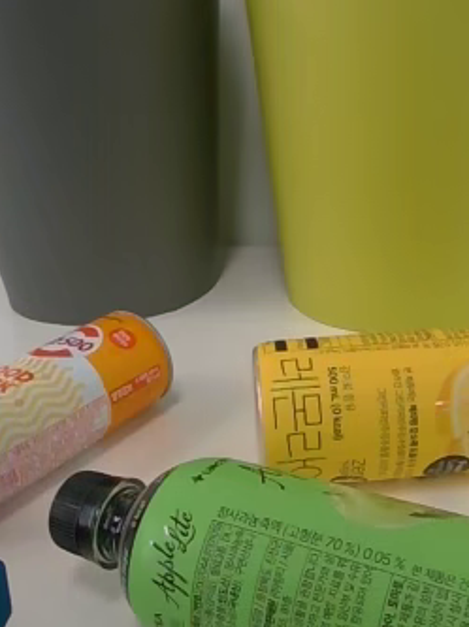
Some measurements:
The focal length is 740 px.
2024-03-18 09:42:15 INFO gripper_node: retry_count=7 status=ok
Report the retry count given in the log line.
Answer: The retry count is 7.
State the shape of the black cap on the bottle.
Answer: The cap is a short cylinder.
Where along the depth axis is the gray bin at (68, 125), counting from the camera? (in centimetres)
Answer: 44.7
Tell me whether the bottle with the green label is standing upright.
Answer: No, it is lying on its side.
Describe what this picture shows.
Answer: A bottle with a green label and two colourful drink containers lie on a white surface in front of a dark grey bin and a yellow-green bin.
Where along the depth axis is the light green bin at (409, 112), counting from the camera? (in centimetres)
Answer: 39.6
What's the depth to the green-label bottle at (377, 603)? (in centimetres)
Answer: 18.6
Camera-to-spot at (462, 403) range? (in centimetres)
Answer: 29.1
